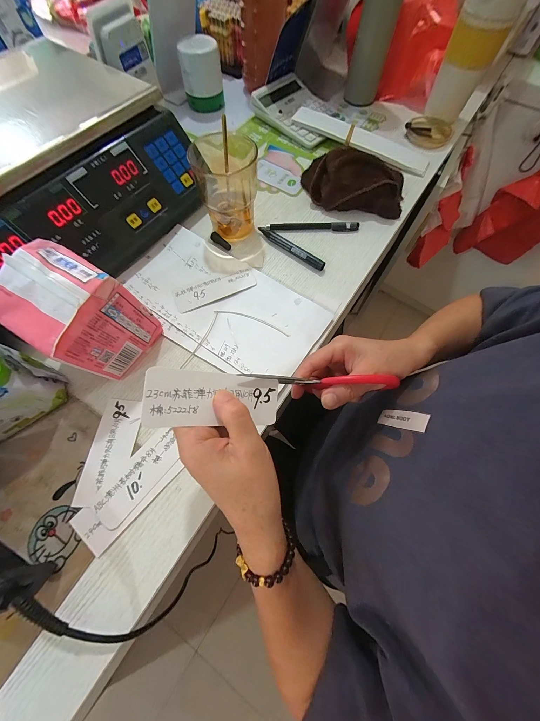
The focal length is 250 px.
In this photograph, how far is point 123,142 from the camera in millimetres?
320

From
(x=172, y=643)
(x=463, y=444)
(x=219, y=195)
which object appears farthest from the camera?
(x=172, y=643)

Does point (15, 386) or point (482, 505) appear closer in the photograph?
point (482, 505)

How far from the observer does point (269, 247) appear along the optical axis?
0.388m

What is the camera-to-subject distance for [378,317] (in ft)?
4.439

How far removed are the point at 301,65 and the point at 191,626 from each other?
154.6cm

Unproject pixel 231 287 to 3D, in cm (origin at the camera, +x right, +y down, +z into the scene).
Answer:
(-5.3, -10.1, 35.2)

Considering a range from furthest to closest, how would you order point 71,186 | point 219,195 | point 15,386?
1. point 219,195
2. point 71,186
3. point 15,386

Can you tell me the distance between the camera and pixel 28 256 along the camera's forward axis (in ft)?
0.754

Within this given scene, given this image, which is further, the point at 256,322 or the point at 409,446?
the point at 256,322

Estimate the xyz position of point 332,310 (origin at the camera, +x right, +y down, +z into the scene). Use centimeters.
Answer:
(8.5, -6.7, 34.4)

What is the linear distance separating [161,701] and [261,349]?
1102 mm

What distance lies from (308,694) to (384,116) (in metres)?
0.864

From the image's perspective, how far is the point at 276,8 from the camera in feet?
1.386

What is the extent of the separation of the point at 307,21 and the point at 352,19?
0.161 meters

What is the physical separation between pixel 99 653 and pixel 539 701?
299mm

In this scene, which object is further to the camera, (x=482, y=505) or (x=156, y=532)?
(x=156, y=532)

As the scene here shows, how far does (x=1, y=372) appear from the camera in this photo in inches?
8.82

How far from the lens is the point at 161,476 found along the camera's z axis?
267 millimetres

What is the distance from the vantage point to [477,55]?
1.456 feet

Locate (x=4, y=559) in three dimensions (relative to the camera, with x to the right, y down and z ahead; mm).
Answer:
(-216, 162, 207)

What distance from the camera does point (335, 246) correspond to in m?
0.391

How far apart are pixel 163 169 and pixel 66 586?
491mm
